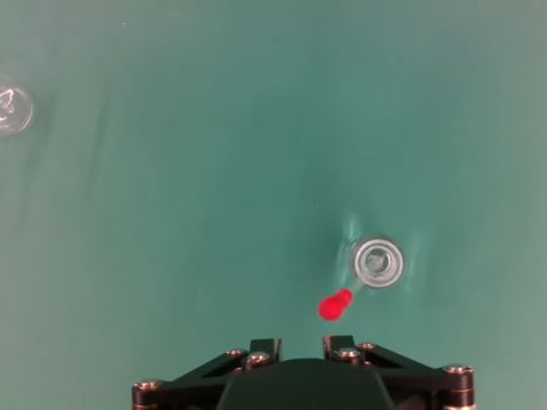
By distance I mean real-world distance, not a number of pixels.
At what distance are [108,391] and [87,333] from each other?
0.188 feet

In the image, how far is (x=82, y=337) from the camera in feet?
1.62

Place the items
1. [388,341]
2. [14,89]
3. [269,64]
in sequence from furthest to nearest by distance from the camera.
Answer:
[14,89] → [269,64] → [388,341]

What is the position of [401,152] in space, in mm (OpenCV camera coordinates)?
(117, -48, 463)

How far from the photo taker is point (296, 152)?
0.48 meters

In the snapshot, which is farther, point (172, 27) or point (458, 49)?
point (172, 27)

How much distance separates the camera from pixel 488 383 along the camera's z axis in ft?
1.45

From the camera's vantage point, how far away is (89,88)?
1.666 ft

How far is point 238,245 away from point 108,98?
0.616ft

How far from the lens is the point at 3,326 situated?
506 millimetres

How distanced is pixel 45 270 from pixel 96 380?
4.51 inches

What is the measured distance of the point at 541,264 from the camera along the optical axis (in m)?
0.44

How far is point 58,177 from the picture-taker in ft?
1.66

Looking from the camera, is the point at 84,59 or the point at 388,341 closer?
the point at 388,341

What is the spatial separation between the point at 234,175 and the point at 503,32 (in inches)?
10.91

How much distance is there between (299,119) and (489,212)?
19.2 cm

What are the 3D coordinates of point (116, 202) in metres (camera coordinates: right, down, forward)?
(-0.147, -0.003, 0.498)

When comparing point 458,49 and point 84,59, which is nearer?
point 458,49

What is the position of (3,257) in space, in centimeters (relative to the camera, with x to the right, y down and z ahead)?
(-25.6, 5.1, 51.0)

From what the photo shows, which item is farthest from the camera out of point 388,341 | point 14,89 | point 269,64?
point 14,89

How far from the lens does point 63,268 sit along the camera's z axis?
501 millimetres

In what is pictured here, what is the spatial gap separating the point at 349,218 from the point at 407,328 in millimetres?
112

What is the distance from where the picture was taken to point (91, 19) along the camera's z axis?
0.51 m
